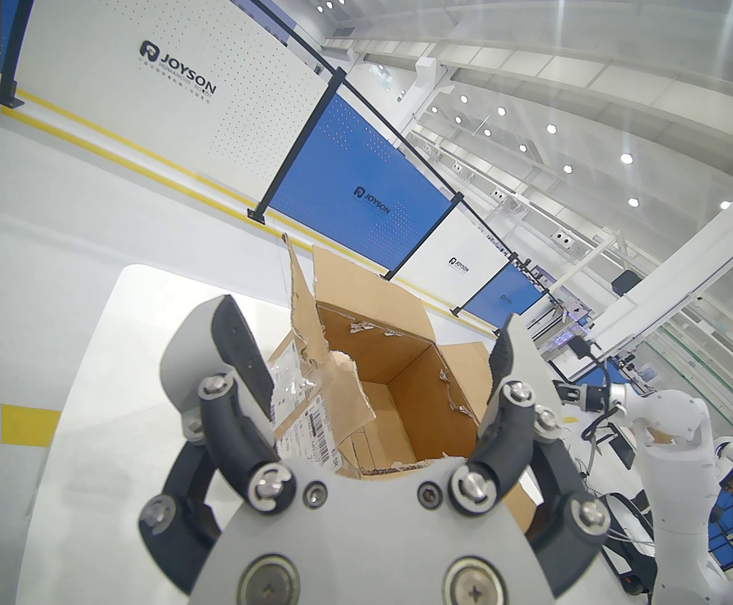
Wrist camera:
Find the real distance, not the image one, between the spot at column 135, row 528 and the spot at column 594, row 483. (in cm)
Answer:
360.9
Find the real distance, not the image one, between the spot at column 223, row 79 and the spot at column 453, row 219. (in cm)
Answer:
211.3
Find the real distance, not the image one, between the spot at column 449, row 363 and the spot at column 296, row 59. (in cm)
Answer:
197.2
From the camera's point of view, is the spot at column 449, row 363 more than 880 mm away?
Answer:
no
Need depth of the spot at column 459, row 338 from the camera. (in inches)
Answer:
129.1
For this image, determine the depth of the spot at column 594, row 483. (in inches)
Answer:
97.5
